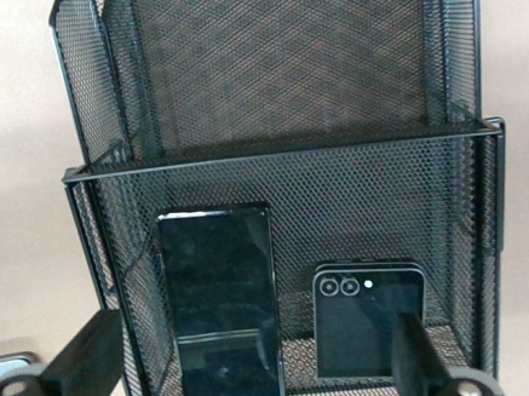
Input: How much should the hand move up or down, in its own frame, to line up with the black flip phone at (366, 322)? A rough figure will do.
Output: down by 7 cm
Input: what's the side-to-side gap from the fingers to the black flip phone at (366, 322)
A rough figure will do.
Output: right by 6 cm
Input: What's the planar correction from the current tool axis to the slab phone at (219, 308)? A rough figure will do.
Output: left by 4 cm, then down by 6 cm
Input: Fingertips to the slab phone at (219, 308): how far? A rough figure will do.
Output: 16 cm
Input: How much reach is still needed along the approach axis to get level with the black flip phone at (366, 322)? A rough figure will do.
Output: 13 cm
